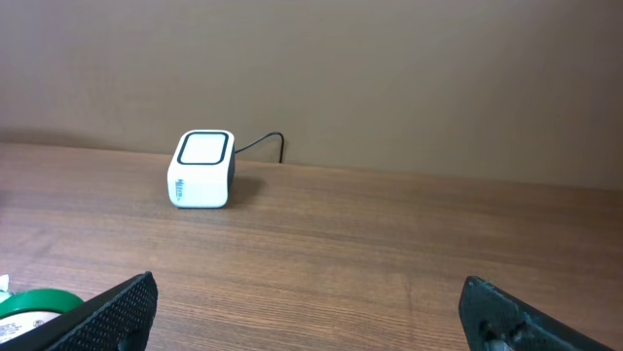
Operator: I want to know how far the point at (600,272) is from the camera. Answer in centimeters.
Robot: ~38.2 centimetres.
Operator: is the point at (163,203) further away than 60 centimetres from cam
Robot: No.
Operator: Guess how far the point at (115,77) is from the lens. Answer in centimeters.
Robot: ~62.2 centimetres.
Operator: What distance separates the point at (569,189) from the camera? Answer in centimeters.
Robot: ~57.7 centimetres.
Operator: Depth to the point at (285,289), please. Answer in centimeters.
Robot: ~34.2 centimetres.
